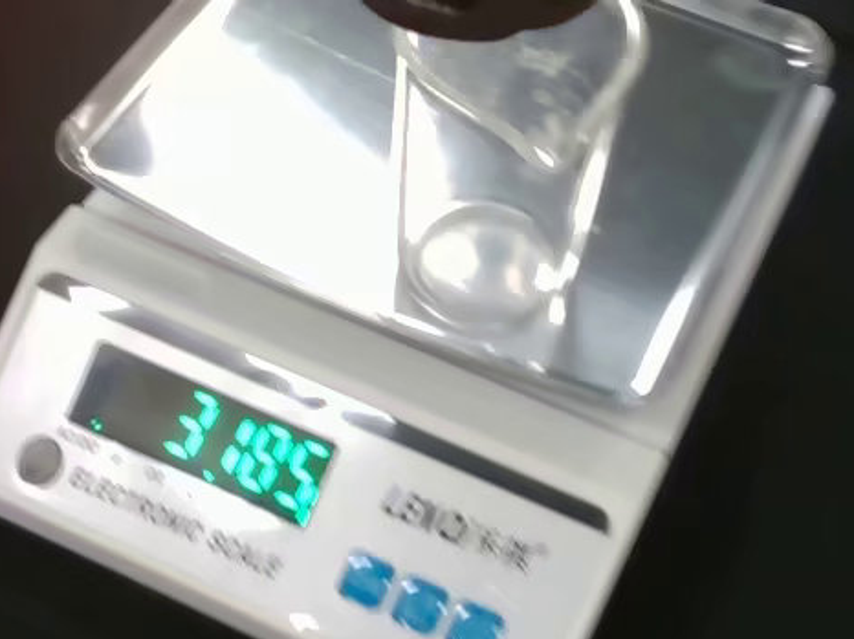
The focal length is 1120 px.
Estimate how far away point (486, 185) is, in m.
0.33
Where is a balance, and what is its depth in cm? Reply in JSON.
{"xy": [299, 552], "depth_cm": 30.7}
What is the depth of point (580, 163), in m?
0.34
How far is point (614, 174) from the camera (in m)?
0.34
